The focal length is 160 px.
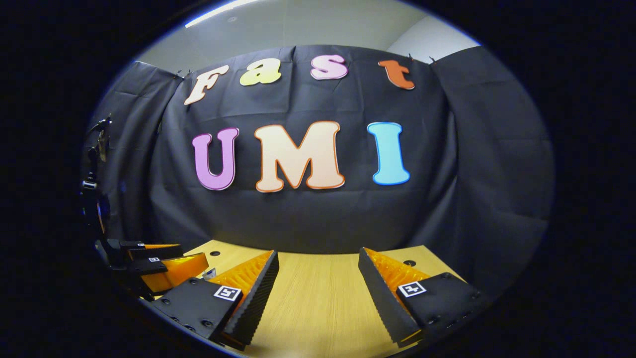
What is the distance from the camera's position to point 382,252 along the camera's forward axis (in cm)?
62.9

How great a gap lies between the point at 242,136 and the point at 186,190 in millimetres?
411

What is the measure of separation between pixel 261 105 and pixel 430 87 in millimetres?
928

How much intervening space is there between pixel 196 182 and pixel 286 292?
2.102 feet

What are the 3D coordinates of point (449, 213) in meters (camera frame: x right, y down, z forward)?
(0.678, 0.173, 0.597)

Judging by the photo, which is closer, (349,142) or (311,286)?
(311,286)

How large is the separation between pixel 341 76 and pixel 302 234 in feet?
2.769

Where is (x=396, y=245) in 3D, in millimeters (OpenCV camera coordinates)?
(371, 335, 634)

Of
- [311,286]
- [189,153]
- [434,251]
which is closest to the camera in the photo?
[311,286]

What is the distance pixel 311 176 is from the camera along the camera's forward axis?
0.608m

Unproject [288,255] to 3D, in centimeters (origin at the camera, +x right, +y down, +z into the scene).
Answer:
(-13.9, 38.1, 66.5)

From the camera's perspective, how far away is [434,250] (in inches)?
24.68

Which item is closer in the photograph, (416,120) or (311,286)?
(311,286)

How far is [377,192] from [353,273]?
14.81 inches

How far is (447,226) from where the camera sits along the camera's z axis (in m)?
0.603

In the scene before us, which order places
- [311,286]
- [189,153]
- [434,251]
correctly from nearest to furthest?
[311,286], [189,153], [434,251]

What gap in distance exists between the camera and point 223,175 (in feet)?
1.872

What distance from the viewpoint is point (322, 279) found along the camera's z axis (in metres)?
0.479

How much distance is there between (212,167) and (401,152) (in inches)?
31.86

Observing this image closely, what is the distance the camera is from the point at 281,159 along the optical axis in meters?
0.601

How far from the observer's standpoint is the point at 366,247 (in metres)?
0.635

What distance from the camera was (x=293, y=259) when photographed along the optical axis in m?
0.628

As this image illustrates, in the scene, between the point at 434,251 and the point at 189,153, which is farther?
the point at 434,251
